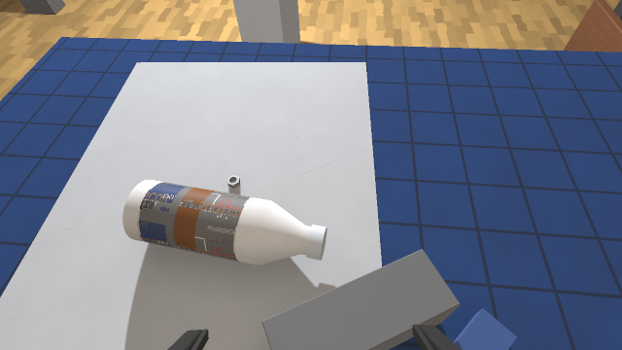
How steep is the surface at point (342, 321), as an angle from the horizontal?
0 deg
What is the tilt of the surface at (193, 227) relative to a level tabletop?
38 deg
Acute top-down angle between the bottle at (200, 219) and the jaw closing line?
14 deg
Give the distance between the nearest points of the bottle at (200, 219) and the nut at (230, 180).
0.03 metres
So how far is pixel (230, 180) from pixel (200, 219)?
0.10 metres
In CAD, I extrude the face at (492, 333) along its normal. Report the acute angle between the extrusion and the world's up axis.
0 deg
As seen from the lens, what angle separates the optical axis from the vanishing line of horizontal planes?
53 deg
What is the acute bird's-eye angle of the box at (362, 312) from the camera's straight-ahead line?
69 deg
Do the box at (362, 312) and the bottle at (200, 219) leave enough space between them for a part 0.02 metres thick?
yes
